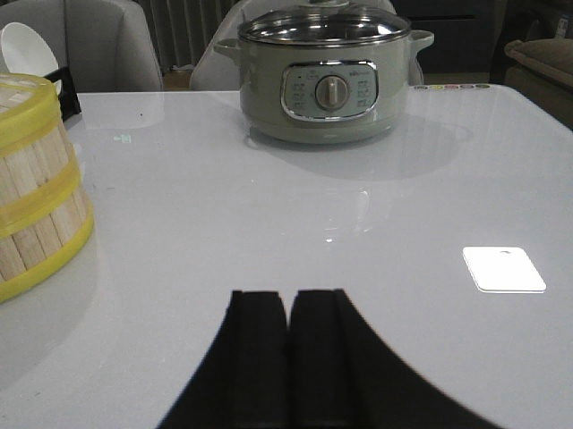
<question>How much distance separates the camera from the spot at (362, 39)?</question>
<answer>52.6cm</answer>
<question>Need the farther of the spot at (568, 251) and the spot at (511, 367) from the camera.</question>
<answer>the spot at (568, 251)</answer>
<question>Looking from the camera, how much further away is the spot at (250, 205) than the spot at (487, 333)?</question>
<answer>16.4cm</answer>
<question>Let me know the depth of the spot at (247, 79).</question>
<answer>59.4cm</answer>
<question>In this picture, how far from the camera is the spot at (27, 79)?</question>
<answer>41.7cm</answer>
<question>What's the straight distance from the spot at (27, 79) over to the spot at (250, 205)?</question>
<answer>24.5cm</answer>
